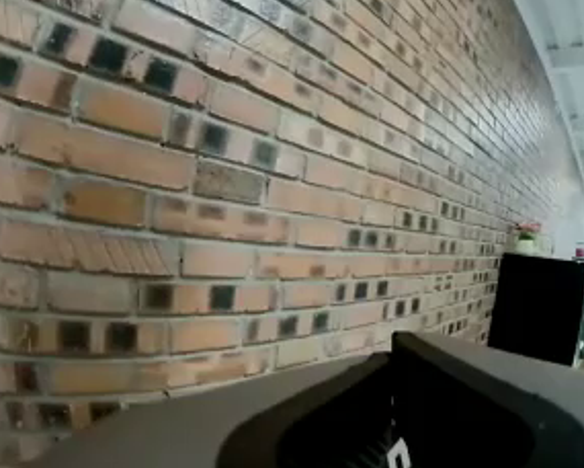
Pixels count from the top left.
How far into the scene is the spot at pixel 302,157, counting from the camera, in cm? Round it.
57 cm
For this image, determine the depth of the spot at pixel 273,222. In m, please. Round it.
0.56 m
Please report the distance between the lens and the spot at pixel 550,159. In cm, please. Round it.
196 cm
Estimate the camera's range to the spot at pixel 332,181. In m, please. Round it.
0.62 m
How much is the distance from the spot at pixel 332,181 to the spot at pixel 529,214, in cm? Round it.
178 cm
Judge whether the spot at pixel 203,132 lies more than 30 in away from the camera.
no
